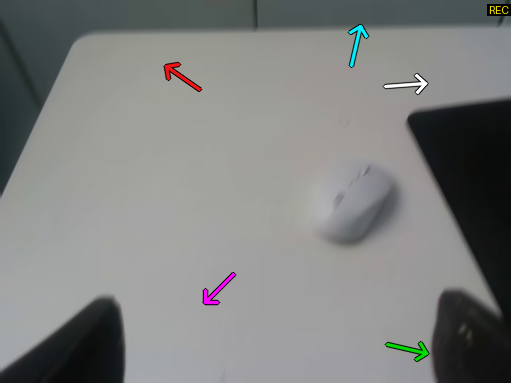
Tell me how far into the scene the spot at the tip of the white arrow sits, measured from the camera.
59.4 centimeters, roughly.

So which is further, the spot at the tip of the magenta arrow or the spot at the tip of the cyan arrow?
The spot at the tip of the cyan arrow.

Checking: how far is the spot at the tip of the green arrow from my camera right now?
Depth: 38.1 centimeters.

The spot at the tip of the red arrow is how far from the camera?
Close to 63.3 centimeters.

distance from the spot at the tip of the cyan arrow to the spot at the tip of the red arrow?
roughly 31.2 centimeters

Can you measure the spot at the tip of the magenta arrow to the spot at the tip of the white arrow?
It's about 38.1 centimeters.

